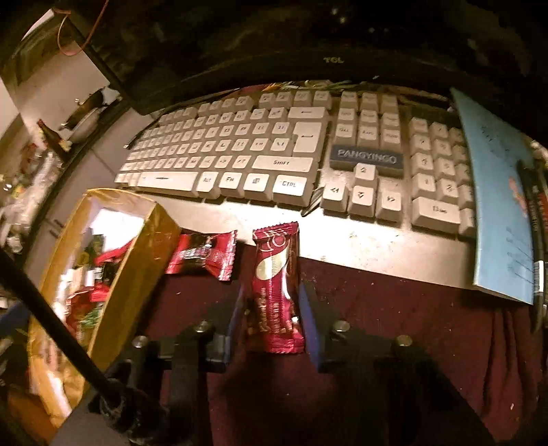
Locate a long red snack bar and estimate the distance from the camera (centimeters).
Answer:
(275, 270), 12.3 centimeters

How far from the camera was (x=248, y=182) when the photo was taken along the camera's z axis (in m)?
0.150

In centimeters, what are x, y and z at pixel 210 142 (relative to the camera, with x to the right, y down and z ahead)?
(-6.0, -8.7, 18.5)

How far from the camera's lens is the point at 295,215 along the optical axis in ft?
0.484

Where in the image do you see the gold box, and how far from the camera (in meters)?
[136,260], 0.134 meters

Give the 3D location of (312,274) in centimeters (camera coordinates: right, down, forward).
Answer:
(2.5, 2.6, 12.8)

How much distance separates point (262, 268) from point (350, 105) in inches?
5.90

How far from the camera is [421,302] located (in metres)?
0.098

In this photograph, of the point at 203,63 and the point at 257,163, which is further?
the point at 203,63

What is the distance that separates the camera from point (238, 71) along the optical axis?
187 millimetres

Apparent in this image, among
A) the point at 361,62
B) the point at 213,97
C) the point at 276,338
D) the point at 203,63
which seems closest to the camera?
the point at 276,338

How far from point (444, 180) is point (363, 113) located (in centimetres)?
8.3

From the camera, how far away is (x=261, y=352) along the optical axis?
111 mm

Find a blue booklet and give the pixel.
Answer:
[496, 205]

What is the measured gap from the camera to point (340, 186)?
0.128 meters

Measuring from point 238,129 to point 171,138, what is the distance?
10.0 cm

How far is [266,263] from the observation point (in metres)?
0.126

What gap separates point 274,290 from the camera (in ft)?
0.388

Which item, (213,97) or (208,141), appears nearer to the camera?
(208,141)

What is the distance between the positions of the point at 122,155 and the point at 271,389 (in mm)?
1099
